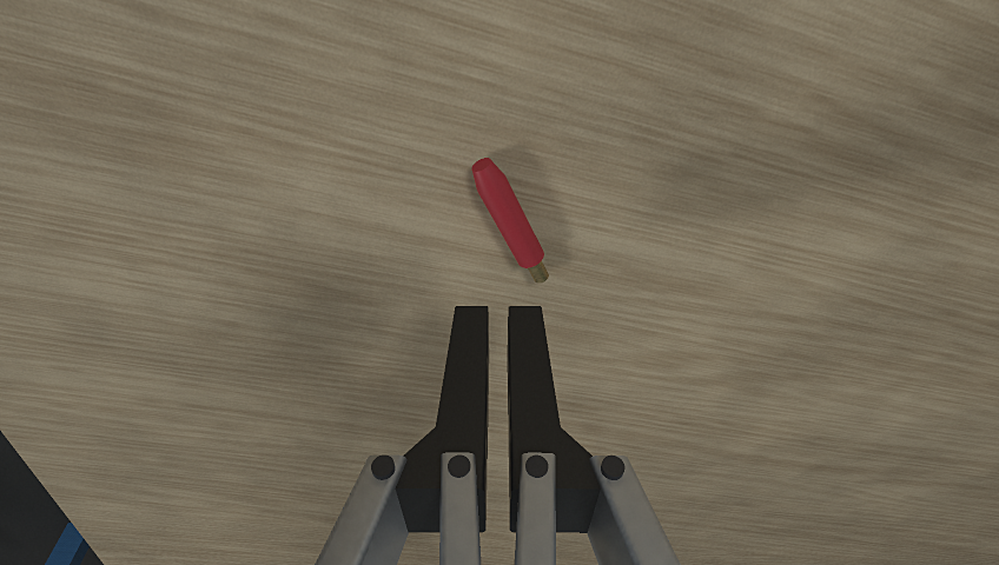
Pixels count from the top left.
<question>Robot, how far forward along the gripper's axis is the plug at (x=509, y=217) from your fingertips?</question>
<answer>around 31 millimeters</answer>
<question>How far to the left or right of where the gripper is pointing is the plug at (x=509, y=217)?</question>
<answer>3 millimeters right</answer>
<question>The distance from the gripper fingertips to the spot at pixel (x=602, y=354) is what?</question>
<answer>around 89 millimeters</answer>
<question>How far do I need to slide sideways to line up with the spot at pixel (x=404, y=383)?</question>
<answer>43 millimeters left</answer>
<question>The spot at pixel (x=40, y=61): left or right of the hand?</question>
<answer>left</answer>
